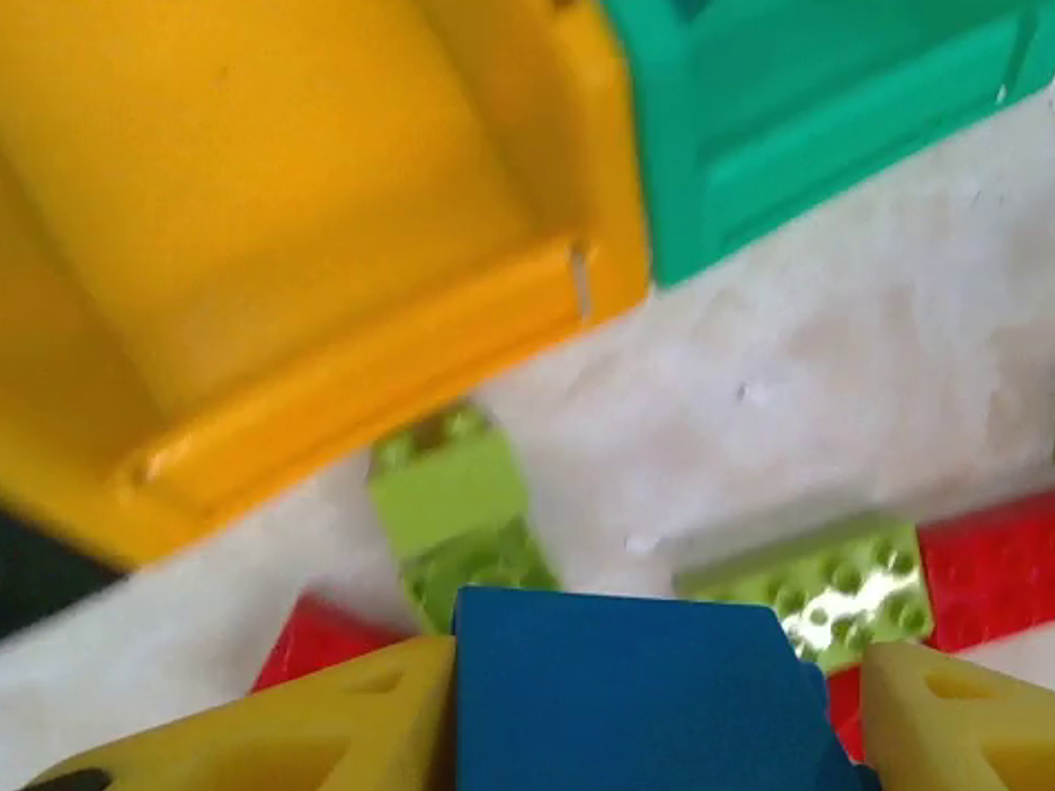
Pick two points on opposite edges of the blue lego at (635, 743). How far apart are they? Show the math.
True span ≈ 3.6 cm
Endpoints: (455, 739), (839, 749)
Span in pixels = √((839 − 455)² + (749 − 739)²) = 384 px
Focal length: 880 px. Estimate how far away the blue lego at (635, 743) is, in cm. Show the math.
Depth = focal length × true span ÷ span in pixels = 880 × 3.6 ÷ 384 = 8.2 cm
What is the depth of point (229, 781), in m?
0.07
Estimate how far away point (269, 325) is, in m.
0.20
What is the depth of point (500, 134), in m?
0.21
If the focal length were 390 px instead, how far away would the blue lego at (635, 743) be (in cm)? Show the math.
Depth = focal length × true span ÷ span in pixels = 390 × 3.6 ÷ 384 = 3.7 cm
